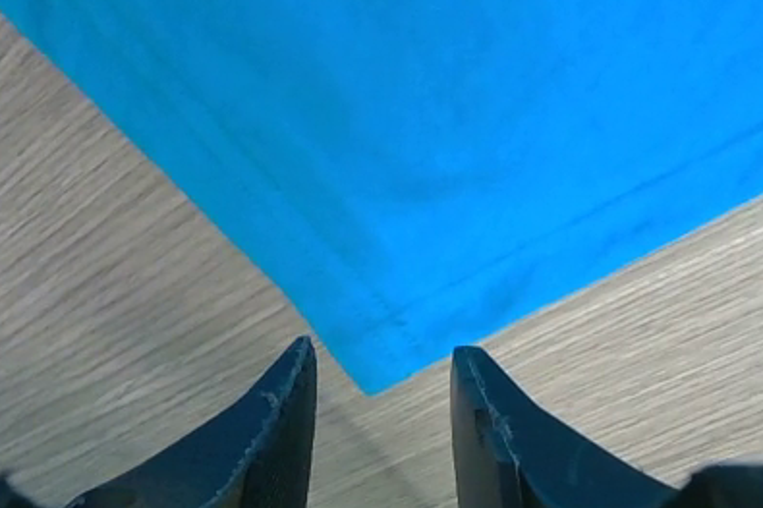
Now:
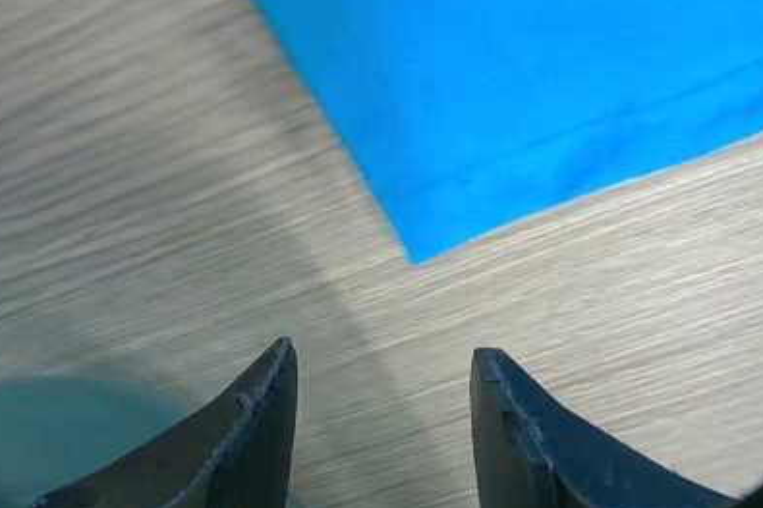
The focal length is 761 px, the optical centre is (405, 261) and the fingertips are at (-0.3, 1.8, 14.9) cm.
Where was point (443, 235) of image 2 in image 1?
[389, 371]
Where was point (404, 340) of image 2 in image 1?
[405, 459]
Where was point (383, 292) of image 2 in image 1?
[364, 421]
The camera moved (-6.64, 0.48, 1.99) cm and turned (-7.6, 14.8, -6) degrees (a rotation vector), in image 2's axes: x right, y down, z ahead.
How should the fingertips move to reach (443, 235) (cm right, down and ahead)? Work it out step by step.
In image 1: (389, 371)
Lens distortion: small
With the camera's turn undone = (389, 371) rotated by (7.6, -14.8, 6) degrees = (181, 258)
Parallax in x = 181 - 443 = -262 px
Pixels from centre = 181 - 405 = -224 px
Depth = (focal length * move right - pixels from centre * move ahead) / parallax = (761 * (-6.64) - (-224) * 1.99) / (-262) = (-5053.04 - (-445.76)) / (-262) = -4607.28 / (-262) = 17.6 cm
Right of the camera = (x - centre x) * depth / focal length = (443 - 405) * 17.6 / 761 = 0.9 cm
Down from the camera = (y - centre y) * depth / focal length = (235 - 261) * 17.6 / 761 = -0.6 cm
Offset = (right, down, depth) - fingertips = (0.9, -0.6, 17.6) - (-0.3, 1.8, 14.9) = (1.2, -2.4, 2.7) cm
Between the fingers? no
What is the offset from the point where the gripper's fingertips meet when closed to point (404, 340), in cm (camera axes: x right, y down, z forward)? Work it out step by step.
In image 1: (405, 459)
Lens distortion: small
With the camera's turn undone = (405, 459) rotated by (7.6, -14.8, 6) degrees = (191, 348)
Parallax in x = 191 - 404 = -213 px
Pixels from centre = 191 - 405 = -214 px
Depth = (focal length * move right - pixels from centre * move ahead) / parallax = (761 * (-6.64) - (-214) * 1.99) / (-213) = (-5053.04 - (-425.86)) / (-213) = -4627.18 / (-213) = 21.7 cm
Right of the camera = (x - centre x) * depth / focal length = (404 - 405) * 21.7 / 761 = 0.0 cm
Down from the camera = (y - centre y) * depth / focal length = (340 - 261) * 21.7 / 761 = 2.3 cm
Offset = (right, down, depth) - fingertips = (0.0, 2.3, 21.7) - (-0.3, 1.8, 14.9) = (0.3, 0.5, 6.8) cm
Between the fingers? no
